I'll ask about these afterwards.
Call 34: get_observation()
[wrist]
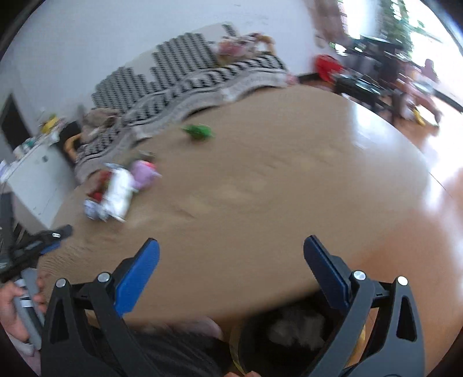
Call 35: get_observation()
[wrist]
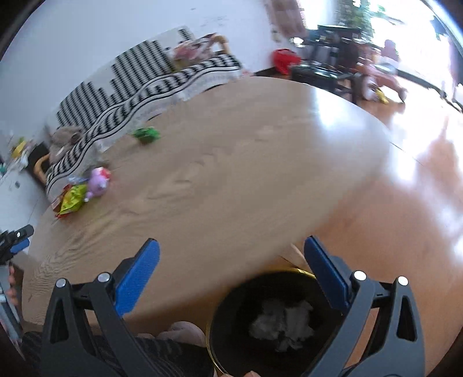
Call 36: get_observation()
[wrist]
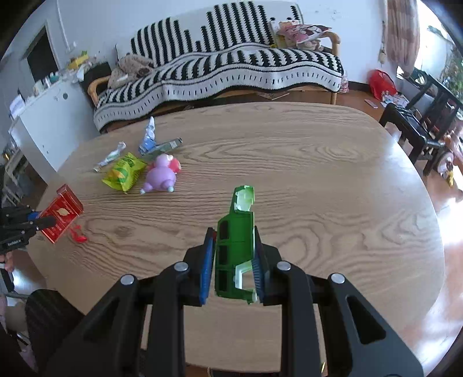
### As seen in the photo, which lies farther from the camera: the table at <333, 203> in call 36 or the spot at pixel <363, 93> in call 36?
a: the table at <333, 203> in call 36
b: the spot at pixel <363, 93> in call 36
b

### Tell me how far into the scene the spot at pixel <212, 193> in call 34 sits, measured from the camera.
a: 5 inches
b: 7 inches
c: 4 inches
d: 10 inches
d

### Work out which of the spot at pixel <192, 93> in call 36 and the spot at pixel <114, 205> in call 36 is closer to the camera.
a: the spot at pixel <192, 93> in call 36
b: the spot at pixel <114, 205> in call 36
b

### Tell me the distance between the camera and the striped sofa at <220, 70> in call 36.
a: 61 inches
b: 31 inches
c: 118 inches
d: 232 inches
b

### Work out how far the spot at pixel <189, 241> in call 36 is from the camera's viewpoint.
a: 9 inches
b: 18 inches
a

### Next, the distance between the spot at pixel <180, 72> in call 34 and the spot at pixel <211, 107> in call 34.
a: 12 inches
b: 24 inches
b

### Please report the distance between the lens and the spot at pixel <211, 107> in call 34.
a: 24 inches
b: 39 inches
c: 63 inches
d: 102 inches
b

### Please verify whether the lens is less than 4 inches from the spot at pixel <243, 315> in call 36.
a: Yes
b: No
b

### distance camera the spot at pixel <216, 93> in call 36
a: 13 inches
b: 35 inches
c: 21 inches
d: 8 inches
b

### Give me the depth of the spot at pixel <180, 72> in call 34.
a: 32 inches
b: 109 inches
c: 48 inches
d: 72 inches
c

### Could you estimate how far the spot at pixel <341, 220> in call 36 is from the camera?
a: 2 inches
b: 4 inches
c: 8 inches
c

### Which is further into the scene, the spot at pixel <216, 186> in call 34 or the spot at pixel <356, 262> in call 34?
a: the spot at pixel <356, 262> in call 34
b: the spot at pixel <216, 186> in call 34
b

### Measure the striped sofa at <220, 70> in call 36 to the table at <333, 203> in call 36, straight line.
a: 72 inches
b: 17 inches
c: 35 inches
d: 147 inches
c

